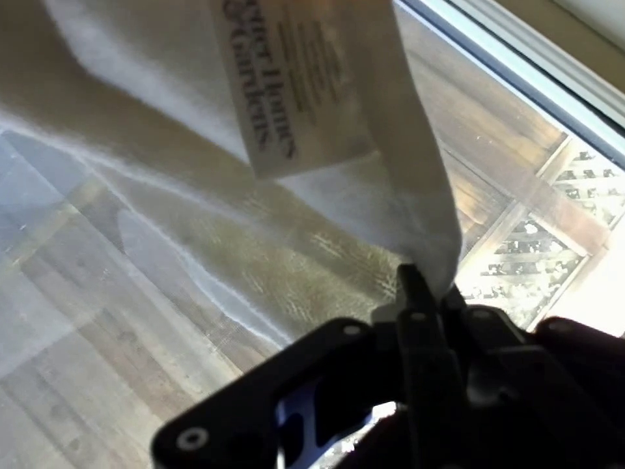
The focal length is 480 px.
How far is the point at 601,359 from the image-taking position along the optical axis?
106 millimetres

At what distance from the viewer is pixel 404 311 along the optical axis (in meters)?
0.130

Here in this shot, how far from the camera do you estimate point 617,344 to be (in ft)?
0.358

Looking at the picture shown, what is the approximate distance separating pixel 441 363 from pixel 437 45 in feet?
1.776

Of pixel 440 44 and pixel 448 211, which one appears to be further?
pixel 440 44

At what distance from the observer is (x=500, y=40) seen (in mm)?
459

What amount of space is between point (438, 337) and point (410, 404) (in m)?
0.030

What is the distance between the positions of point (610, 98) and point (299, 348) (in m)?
0.428

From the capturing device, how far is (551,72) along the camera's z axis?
43.8cm

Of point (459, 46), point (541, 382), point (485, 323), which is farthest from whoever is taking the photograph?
point (459, 46)

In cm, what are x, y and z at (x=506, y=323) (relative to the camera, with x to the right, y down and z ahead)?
(5.1, 2.3, 12.3)

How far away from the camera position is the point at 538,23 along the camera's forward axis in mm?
422

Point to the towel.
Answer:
(336, 201)

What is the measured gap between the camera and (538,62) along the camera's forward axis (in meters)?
0.442

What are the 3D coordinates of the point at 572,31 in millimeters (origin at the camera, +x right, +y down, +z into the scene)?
(233, -182, 417)

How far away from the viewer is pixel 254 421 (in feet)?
0.296

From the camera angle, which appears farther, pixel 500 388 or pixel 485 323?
pixel 485 323
